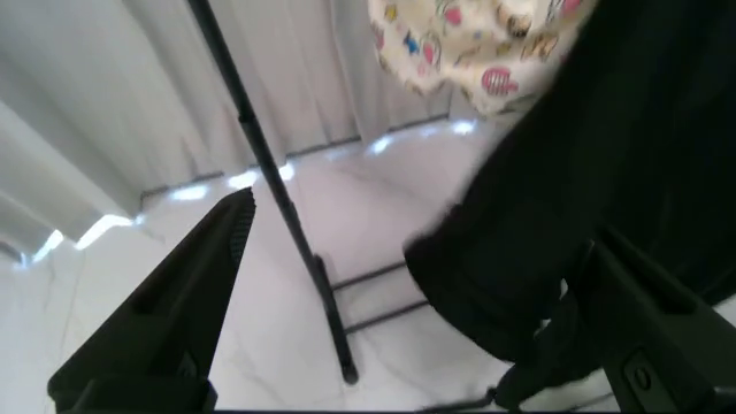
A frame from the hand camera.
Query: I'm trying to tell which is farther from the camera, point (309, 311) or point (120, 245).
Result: point (120, 245)
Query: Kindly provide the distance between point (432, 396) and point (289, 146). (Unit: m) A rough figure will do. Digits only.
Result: 1.0
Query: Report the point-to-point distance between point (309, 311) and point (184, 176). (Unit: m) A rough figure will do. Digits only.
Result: 0.8
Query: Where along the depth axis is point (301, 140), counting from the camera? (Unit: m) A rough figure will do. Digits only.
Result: 1.5
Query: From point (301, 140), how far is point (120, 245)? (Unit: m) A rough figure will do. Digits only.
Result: 0.8
